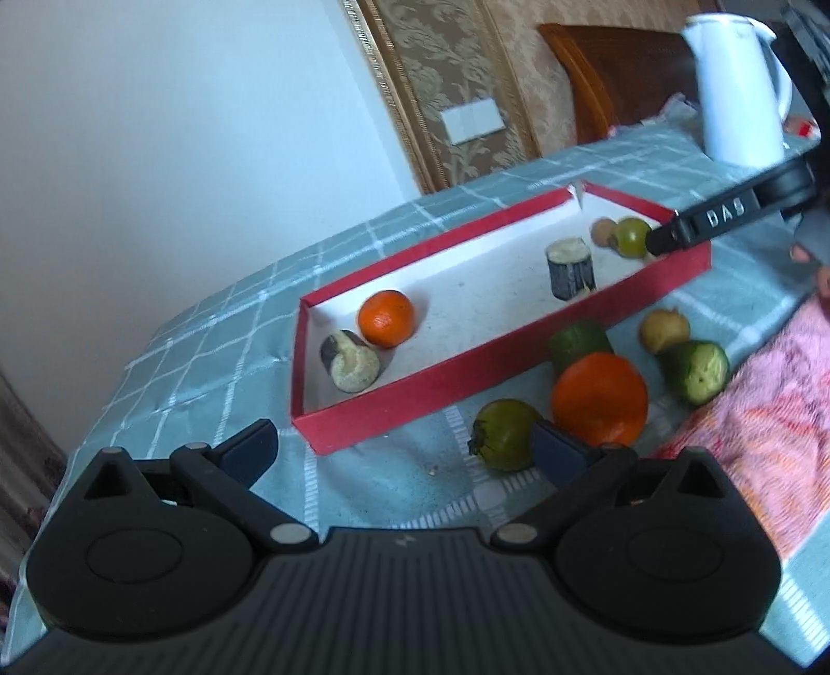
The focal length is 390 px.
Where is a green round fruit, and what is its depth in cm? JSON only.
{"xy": [502, 425], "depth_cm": 15.8}
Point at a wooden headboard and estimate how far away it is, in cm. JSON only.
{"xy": [623, 73], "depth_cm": 97.5}
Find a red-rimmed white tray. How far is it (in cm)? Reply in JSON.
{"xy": [476, 284], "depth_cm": 32.5}
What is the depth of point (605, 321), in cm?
21.4
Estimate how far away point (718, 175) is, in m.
0.35
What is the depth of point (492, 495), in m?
0.16
